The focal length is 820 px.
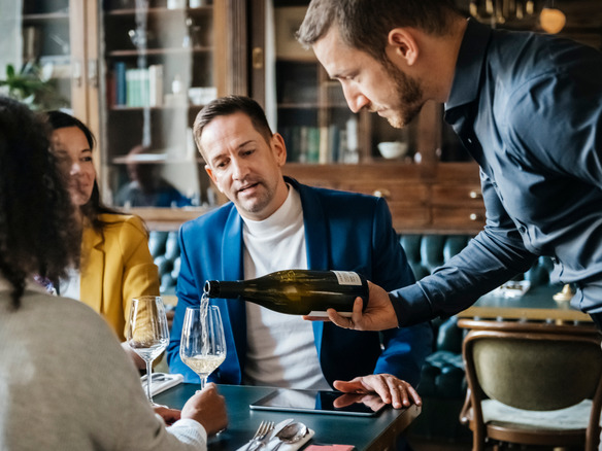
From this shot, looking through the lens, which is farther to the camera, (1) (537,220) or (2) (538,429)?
(2) (538,429)

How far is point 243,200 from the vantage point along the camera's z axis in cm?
198

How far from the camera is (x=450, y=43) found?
4.51ft

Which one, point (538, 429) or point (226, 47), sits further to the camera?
point (226, 47)

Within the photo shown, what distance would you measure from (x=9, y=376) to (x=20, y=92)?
4.26 metres

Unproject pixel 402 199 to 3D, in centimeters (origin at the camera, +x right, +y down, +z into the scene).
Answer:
(52, -14, 423)

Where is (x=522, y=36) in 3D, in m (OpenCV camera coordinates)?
(0.35, -0.30, 1.32)

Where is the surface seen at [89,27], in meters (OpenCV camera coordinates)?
(-1.20, -1.12, 4.59)

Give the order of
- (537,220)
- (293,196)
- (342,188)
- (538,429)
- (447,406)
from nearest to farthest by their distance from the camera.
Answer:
1. (537,220)
2. (293,196)
3. (538,429)
4. (447,406)
5. (342,188)

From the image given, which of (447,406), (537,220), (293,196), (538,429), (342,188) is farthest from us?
(342,188)

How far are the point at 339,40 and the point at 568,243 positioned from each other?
1.62ft

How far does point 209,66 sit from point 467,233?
1.69 meters

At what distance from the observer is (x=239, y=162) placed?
198 centimetres

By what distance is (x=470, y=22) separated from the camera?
1.38 metres

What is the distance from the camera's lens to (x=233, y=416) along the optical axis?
4.55 ft

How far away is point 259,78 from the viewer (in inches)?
174

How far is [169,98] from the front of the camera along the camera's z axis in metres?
4.66

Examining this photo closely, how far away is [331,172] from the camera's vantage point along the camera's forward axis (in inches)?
171

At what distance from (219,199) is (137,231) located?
2389 millimetres

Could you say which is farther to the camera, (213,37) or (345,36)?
(213,37)

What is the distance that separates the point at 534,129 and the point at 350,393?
62cm

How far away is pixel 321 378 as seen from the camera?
1898 millimetres

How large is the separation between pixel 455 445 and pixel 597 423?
111 centimetres
